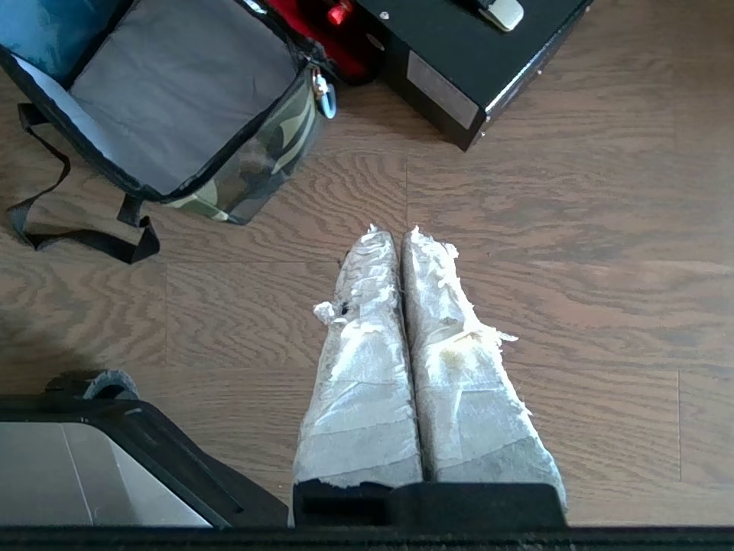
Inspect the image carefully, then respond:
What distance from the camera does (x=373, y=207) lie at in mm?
608

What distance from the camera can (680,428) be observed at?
0.583 m

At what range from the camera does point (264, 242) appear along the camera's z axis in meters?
0.611

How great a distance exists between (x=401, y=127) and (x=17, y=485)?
52.0 cm

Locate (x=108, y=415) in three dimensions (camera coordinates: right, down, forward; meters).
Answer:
(-0.196, 0.106, 0.367)

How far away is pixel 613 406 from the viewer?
1.922 feet

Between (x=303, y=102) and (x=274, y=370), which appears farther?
(x=274, y=370)

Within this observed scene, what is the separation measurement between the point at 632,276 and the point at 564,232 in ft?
0.312

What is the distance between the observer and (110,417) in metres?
0.366

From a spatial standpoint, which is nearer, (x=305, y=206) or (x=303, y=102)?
(x=303, y=102)

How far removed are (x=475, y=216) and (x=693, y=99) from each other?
11.70 inches

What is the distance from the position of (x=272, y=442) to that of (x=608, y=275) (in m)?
0.452

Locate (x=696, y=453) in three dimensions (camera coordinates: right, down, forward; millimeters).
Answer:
(387, 209, 582)

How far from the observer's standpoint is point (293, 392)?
23.72 inches

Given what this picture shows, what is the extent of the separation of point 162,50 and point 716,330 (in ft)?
2.498

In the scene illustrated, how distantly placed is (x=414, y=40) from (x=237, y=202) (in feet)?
0.794

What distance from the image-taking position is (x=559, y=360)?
0.590 m

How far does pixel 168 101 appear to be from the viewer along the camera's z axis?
0.618 meters

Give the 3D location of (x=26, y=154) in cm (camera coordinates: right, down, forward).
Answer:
(-44.3, -15.8, 62.6)

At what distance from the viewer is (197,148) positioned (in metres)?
0.614

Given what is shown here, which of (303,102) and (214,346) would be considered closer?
(303,102)
